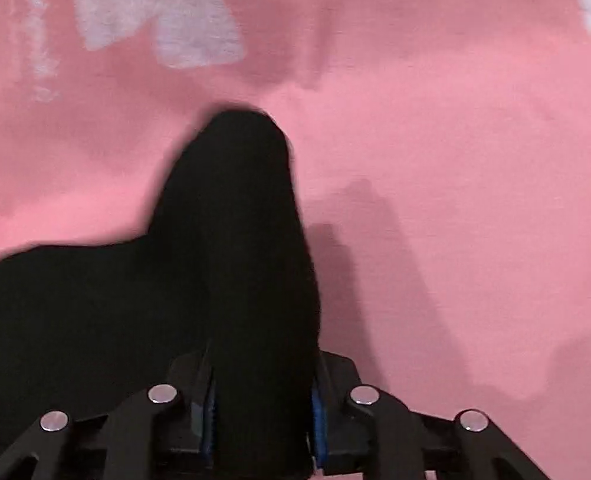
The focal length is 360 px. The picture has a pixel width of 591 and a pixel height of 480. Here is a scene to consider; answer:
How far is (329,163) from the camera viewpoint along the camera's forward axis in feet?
0.963

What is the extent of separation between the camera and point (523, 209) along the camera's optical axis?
0.207 meters

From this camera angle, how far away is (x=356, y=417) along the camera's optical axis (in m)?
0.076

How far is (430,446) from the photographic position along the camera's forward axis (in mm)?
66

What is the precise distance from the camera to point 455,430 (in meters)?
0.068

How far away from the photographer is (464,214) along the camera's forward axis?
0.221m

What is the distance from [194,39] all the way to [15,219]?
0.401 meters

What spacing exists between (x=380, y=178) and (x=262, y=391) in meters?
0.208

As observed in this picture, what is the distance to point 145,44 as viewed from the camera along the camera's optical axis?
36.8 cm

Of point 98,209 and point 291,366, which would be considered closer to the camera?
point 291,366

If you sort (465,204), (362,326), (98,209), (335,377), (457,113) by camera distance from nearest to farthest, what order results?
(335,377)
(362,326)
(465,204)
(457,113)
(98,209)

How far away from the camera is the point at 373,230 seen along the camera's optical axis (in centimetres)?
23.7

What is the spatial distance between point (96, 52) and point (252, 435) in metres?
0.478

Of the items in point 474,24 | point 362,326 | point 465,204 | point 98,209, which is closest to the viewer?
point 362,326

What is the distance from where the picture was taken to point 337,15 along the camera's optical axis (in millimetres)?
346

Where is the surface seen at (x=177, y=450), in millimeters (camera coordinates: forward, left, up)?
(64, 24, -45)

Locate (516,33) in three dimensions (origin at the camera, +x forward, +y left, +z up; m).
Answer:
(0.320, -0.272, 0.240)

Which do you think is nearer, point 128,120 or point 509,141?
point 509,141

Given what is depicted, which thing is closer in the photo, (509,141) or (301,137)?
(509,141)

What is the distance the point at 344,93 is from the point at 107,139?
0.307m

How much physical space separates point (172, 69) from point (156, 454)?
0.426 meters

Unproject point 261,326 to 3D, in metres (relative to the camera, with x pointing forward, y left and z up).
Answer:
(0.096, 0.009, -0.023)

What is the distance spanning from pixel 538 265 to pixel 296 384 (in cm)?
17.3
